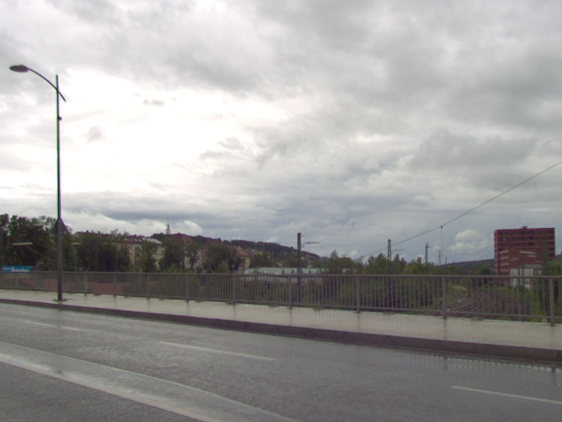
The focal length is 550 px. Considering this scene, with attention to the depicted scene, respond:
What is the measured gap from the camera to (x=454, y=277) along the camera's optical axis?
1292 centimetres

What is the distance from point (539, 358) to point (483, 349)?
94 centimetres

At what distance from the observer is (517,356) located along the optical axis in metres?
8.92

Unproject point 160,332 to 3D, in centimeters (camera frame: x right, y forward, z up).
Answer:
(-276, 1245, -271)

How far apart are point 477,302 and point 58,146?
16.7 metres

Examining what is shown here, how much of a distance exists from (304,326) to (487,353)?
4.22 m

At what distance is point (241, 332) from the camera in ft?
42.6

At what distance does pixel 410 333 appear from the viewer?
35.8ft

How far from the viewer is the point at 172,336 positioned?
11.8 m

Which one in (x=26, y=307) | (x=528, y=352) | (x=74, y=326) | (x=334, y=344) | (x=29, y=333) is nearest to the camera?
(x=528, y=352)

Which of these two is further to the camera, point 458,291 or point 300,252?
point 300,252

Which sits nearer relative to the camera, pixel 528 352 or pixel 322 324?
pixel 528 352

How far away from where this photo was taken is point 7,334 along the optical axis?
11.9 metres

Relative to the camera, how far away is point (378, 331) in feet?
36.9

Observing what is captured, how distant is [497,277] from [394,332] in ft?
9.51

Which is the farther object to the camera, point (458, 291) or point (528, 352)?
point (458, 291)

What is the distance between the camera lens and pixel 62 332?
12.4 metres

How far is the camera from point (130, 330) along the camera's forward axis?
1288 centimetres

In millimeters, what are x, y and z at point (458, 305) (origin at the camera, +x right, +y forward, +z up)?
(4181, 12842, -2168)

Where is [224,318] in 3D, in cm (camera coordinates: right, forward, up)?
(-147, 1416, -272)

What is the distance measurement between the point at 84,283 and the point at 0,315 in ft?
23.9

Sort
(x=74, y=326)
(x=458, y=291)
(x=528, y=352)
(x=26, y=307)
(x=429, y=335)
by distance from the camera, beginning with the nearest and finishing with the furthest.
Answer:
(x=528, y=352)
(x=429, y=335)
(x=458, y=291)
(x=74, y=326)
(x=26, y=307)

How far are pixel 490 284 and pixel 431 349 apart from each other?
3257 millimetres
